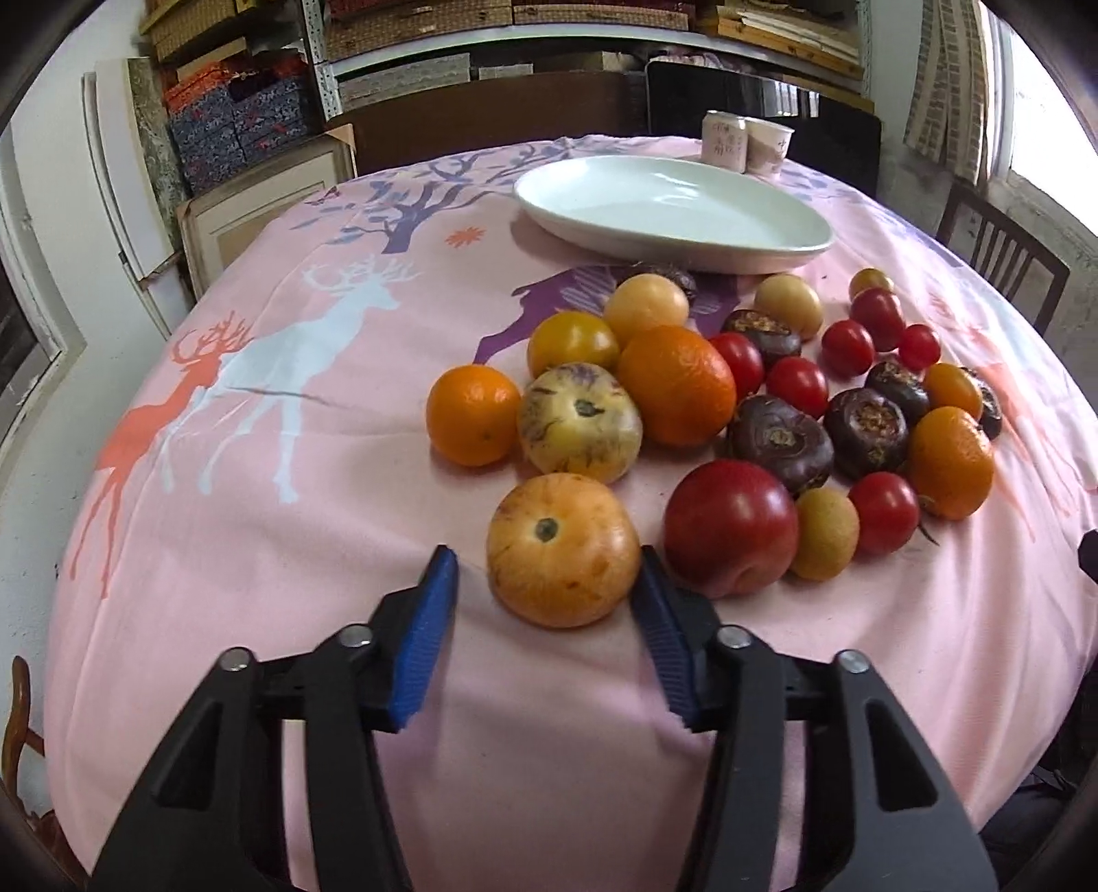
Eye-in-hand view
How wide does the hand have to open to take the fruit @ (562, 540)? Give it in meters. 0.041 meters
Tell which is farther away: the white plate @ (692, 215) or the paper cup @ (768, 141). the paper cup
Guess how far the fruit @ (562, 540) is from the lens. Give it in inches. 4.2 inches
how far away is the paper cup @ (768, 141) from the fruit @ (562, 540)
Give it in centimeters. 61.4 centimeters
